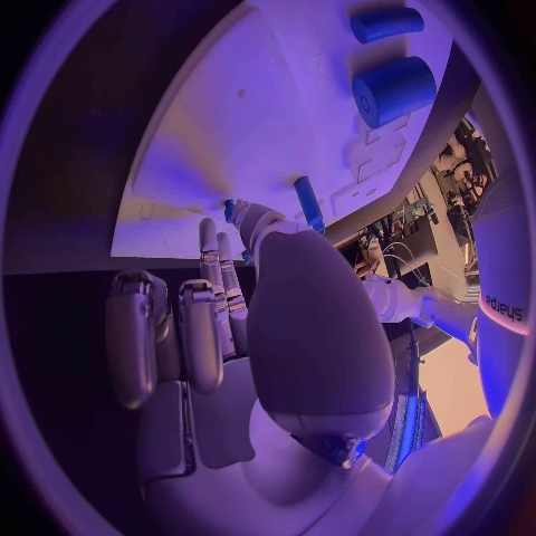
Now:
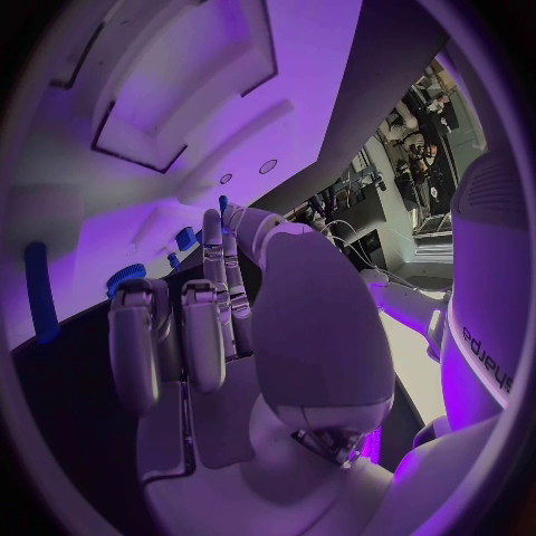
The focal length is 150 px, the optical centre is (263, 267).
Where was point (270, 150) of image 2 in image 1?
[375, 184]
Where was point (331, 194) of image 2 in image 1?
[389, 222]
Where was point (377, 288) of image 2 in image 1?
[428, 302]
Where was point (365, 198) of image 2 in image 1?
[418, 229]
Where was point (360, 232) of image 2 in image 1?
[413, 262]
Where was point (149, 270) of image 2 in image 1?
hidden
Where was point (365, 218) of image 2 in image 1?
[418, 250]
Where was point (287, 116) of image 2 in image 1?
[387, 169]
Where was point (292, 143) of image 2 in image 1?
[383, 181]
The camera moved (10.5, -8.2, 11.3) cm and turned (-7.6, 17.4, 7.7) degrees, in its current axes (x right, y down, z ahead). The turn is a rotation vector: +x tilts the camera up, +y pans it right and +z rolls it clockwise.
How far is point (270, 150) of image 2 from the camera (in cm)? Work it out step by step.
In image 1: (375, 184)
Lens distortion: too large to triangulate
Depth by eye ≈ 12.6 cm
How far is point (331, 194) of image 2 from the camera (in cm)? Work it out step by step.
In image 1: (389, 222)
Lens distortion: too large to triangulate
Depth by eye ≈ 64.8 cm
